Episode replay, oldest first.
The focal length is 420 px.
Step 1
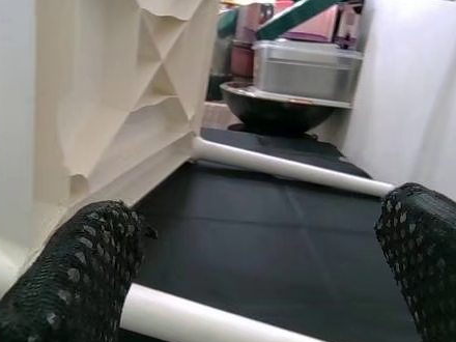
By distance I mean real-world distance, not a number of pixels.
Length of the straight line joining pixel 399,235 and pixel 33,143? ~0.265 metres.
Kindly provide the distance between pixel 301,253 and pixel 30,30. ~0.373 metres.
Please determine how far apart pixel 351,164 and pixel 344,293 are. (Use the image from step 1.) ~0.532 metres.
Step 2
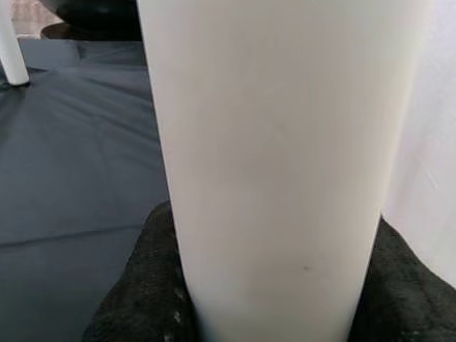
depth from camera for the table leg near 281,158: ~0.052 metres.
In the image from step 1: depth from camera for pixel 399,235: ~0.088 metres.
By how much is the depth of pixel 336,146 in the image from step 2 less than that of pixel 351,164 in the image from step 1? 0.866 metres.
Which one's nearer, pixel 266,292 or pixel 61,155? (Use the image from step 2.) Pixel 266,292.
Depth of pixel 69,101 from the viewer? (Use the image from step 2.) ~0.498 metres.
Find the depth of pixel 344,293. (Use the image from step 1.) ~0.428 metres.
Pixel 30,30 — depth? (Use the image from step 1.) ~0.263 metres.
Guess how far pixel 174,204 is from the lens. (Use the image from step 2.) ~0.061 metres.
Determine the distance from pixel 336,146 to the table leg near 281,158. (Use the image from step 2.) ~0.007 metres.
